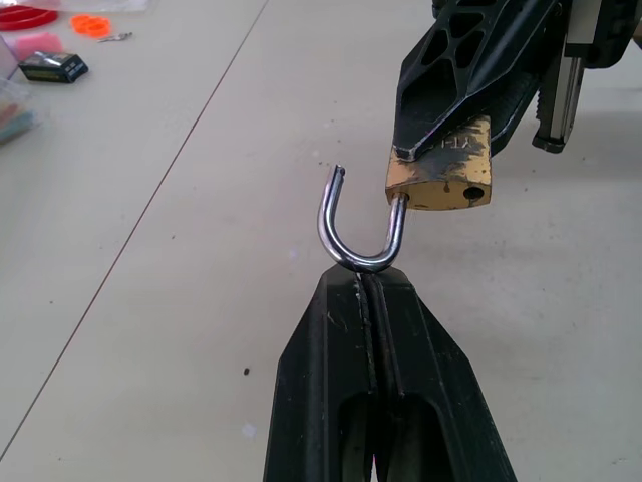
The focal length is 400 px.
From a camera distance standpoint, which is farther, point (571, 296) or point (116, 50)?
point (116, 50)

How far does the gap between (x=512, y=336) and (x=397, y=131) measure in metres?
0.14

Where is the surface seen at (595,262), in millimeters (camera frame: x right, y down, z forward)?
(152, 11, 217)

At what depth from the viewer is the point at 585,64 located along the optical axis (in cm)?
11.3

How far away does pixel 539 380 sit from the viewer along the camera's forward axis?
17.7cm

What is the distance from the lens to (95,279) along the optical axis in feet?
0.73

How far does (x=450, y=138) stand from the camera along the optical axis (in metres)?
0.10

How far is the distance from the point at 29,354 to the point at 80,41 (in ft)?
1.23

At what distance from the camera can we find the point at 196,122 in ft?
1.04

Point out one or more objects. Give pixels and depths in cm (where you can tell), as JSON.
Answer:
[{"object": "silvery shackle", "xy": [360, 236]}, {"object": "brass padlock", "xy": [441, 180], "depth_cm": 9.4}]

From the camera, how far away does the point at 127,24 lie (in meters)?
0.45

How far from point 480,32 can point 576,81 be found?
4.1 cm

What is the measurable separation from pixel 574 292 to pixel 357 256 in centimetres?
17.3

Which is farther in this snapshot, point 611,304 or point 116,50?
point 116,50

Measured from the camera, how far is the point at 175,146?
0.30 meters

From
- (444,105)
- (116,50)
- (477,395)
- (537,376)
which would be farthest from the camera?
(116,50)

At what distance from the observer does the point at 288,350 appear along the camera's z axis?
0.230 ft

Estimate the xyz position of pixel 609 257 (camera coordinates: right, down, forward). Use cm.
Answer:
(16.1, 0.9, 21.8)
